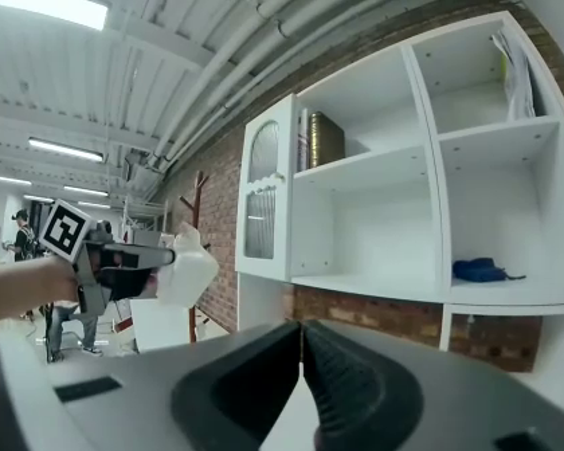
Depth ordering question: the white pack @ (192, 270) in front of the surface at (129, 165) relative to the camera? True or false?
True
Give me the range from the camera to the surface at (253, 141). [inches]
Depth: 31.9 inches.
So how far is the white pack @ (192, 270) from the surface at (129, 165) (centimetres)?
Looks like 399.0 centimetres.
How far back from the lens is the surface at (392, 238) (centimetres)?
It's roughly 59.8 centimetres from the lens.
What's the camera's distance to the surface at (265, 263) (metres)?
0.653 metres, roughly.
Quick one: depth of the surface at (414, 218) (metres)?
0.554 metres from the camera.
